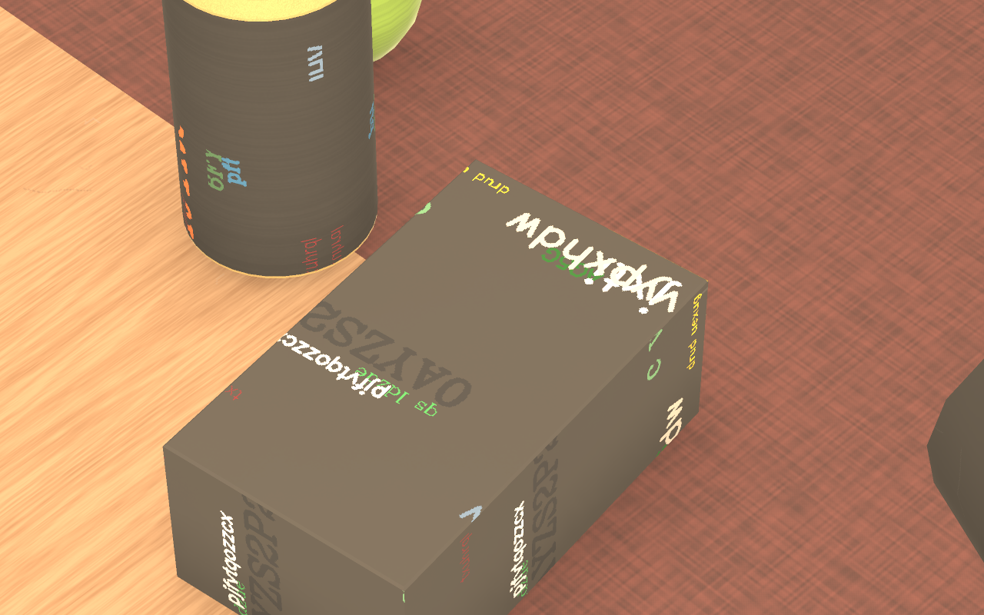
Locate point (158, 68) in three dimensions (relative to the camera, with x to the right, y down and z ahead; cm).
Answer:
(-11.9, -8.5, 112.8)

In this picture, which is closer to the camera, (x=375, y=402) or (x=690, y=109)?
(x=375, y=402)

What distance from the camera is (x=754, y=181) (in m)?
1.089

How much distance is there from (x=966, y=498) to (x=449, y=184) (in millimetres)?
292

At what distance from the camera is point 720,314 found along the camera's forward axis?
104.6 cm

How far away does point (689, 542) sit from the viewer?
0.978m

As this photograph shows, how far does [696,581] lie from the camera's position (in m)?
0.968

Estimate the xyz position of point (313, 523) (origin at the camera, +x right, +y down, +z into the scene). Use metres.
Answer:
(-0.051, 0.061, 0.900)

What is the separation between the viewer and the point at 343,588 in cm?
90.5

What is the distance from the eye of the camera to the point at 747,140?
1.103 meters

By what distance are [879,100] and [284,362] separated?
0.280 metres

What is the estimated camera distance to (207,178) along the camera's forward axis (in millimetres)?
1024

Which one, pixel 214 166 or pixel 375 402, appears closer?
pixel 375 402

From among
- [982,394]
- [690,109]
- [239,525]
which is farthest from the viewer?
[690,109]

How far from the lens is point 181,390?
101.9 centimetres

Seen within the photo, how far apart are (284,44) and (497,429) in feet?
0.468

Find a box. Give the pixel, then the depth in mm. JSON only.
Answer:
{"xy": [440, 415], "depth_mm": 928}

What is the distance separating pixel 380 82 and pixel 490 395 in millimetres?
221
